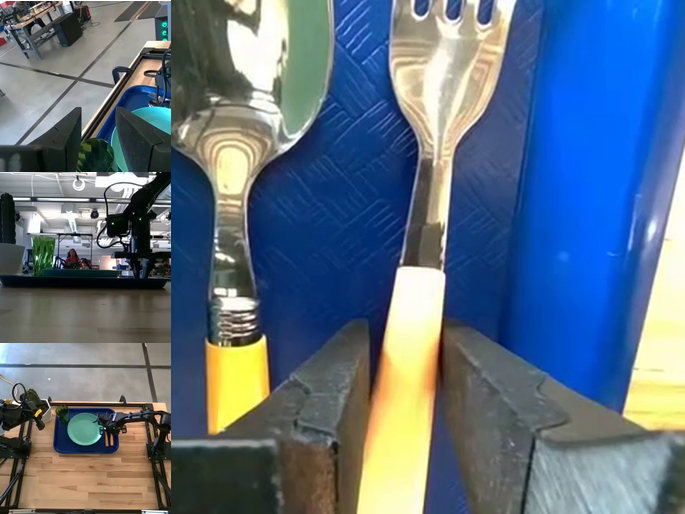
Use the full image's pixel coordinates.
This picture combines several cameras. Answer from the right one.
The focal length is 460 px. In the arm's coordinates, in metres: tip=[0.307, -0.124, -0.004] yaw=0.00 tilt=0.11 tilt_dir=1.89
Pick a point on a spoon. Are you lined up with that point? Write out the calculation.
Spoon: pixel (220, 86)
Going straight down, the gripper lands at: (405, 336)
Error right in the image ≈ -0.037 m
Error up in the image ≈ 0.055 m
Image right, in the arm's axes = (cos(yaw), sin(yaw)) = (cos(0.00), sin(0.00)) = (1.000, 0.000)
Image up, in the arm's axes = (-sin(yaw), cos(yaw)) = (0.000, 1.000)
Move = error right * image right + error up * image up = -0.037 * (1.000, 0.000) + 0.055 * (0.000, 1.000) = (-0.037, 0.055) m
Target = tip + move = (0.307, -0.124) + (-0.037, 0.055) = (0.270, -0.069) m
Length of the move = sqrt((-0.037)^2 + 0.055^2) = 0.066 m
Lined up (within 0.02 m)? 0.066 >= 0.02, so no
